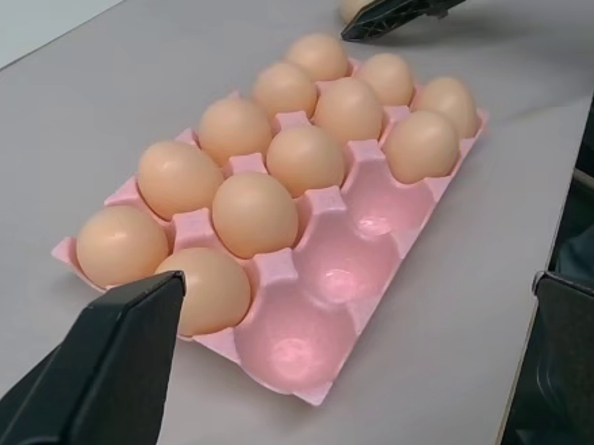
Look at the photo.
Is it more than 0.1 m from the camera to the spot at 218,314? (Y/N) Y
